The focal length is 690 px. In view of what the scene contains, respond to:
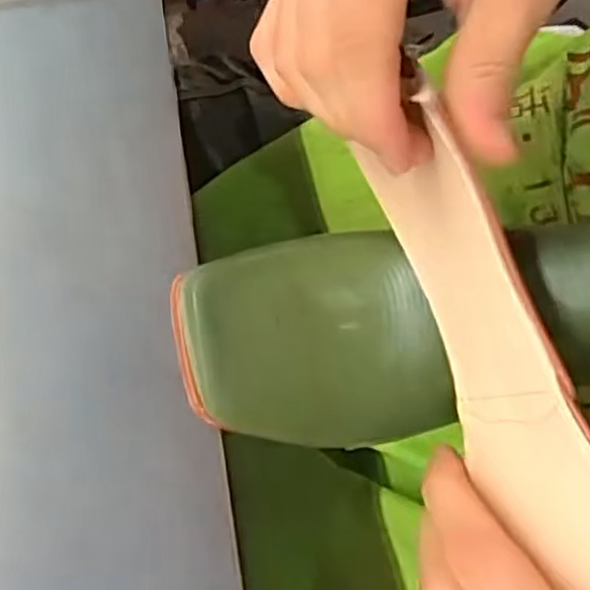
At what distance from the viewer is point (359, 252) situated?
0.289m

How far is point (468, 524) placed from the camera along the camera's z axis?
0.798ft

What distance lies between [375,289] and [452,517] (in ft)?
0.266

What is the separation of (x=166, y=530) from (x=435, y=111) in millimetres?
174

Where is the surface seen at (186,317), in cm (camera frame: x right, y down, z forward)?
(-4.2, 0.7, 26.3)

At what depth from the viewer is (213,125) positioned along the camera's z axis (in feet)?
1.564

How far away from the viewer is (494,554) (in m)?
0.237

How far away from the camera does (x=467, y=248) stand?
24.6 cm

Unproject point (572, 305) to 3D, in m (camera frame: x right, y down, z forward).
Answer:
(0.090, -0.001, 0.270)

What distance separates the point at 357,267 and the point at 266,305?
0.041 meters

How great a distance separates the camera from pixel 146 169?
28.6cm

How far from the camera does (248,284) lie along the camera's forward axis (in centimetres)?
27.0

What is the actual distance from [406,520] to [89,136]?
267 millimetres

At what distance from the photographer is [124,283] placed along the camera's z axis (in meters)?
0.275

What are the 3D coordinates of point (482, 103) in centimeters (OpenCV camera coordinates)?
(5.4, -5.8, 21.4)

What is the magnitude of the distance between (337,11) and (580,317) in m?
0.138

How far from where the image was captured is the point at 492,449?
0.833ft

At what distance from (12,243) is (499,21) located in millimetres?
190
